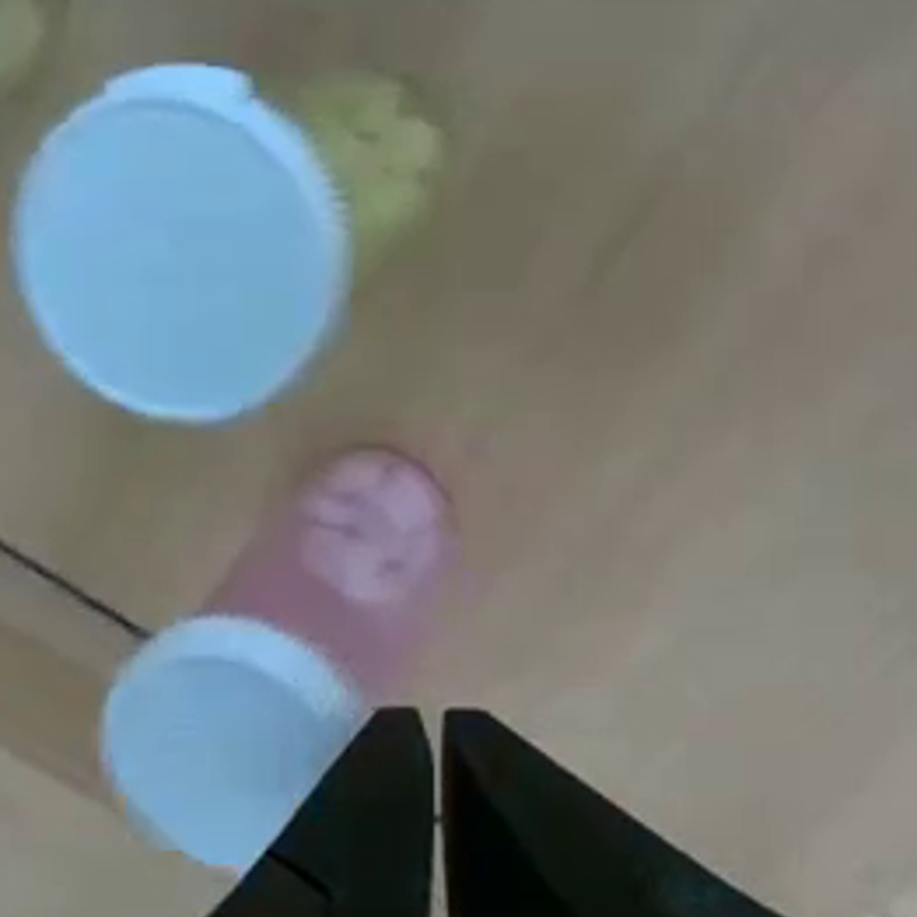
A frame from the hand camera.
Measure the width of the white cap seen at (183, 222) from the image.
Answer: Maybe 2.6 cm.
What's the depth to the pink bottle?
Answer: The pink bottle sits about 10.5 cm away.
